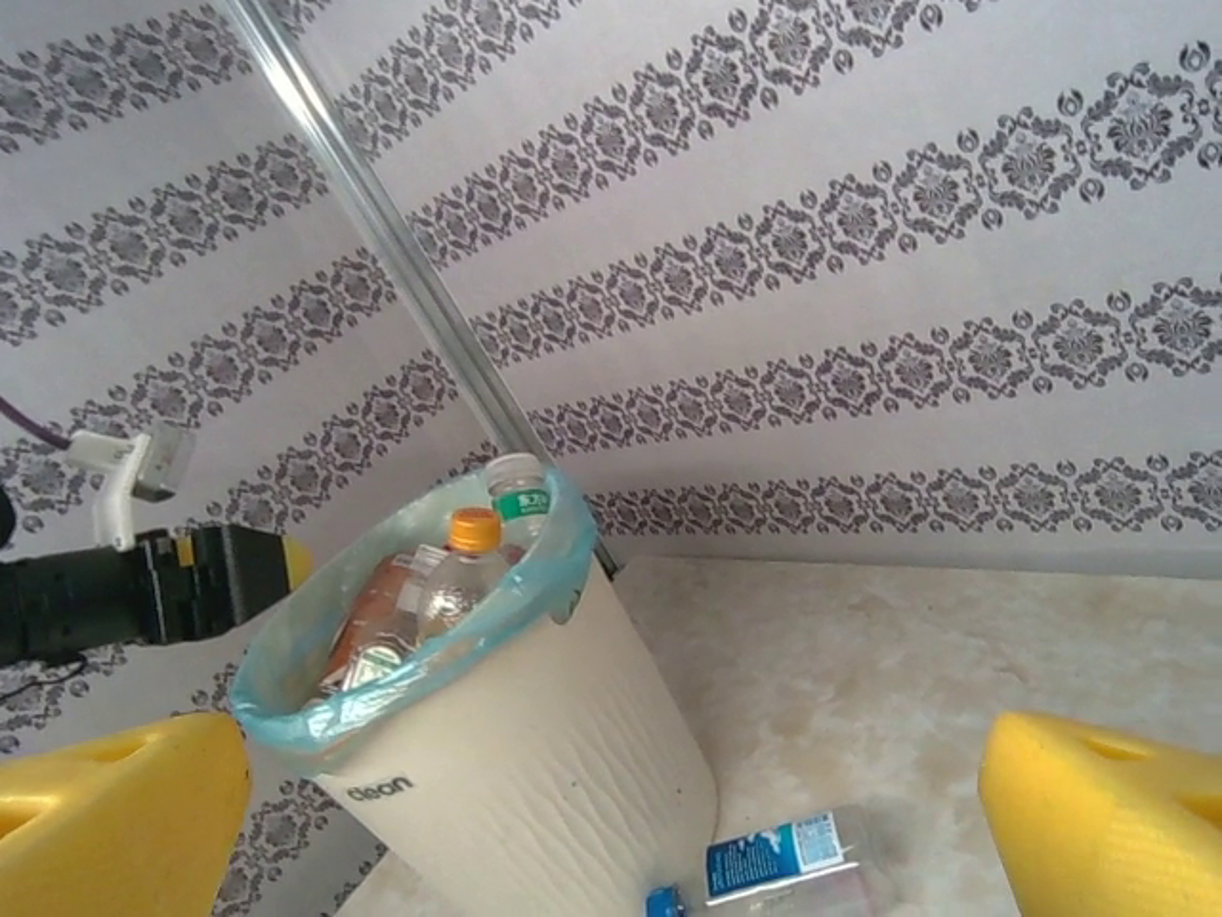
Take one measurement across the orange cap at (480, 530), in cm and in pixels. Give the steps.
Physical size: about 2.7 cm
Edges: (451, 530), (499, 530)
Size in the image = 499 - 451 = 48 px
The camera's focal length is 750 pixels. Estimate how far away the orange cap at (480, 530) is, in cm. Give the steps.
Distance from the camera = focal length * physical size / size in the image = 750 * 2.7 / 48 = 42.2 cm
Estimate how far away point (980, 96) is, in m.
0.471
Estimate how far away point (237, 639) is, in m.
0.737
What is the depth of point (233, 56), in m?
0.766
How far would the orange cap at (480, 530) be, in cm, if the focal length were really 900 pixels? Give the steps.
Distance from the camera = focal length * physical size / size in the image = 900 * 2.7 / 48 = 50.6 cm
